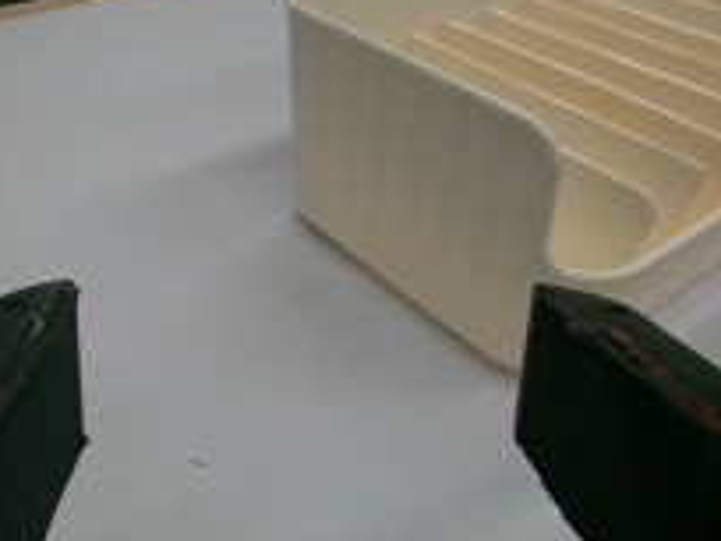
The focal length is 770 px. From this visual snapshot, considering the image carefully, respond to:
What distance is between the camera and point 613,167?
268 millimetres

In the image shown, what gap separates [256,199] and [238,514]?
15.4 centimetres

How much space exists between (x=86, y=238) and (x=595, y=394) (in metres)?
0.24

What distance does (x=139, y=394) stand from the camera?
0.770 feet

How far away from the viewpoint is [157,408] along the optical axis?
0.23 m

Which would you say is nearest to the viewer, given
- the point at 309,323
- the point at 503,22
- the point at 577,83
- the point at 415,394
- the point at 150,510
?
the point at 150,510

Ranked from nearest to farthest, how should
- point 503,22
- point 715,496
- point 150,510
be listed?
point 715,496, point 150,510, point 503,22

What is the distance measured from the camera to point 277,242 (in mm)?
304

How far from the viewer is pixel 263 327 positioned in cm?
26.6

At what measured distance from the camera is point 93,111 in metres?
0.37

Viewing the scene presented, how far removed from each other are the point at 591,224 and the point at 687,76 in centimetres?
10.8

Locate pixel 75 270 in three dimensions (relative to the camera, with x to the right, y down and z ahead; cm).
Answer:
(-10.7, 0.0, 27.6)

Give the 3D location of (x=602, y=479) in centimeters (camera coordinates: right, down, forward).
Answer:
(2.6, 2.3, 8.9)

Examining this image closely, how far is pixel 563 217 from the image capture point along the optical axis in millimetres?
246

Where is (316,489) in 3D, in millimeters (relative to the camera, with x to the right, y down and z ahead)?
(-13, 62, 217)

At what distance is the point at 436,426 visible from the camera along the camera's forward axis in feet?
0.79

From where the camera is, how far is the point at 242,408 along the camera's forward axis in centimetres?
23.6

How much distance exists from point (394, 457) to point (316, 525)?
0.03 metres

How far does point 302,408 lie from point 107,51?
0.28m

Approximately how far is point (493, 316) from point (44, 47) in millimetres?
315

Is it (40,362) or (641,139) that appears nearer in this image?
(40,362)

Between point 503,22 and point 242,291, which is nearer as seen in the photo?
point 242,291

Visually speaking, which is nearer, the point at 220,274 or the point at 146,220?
the point at 220,274
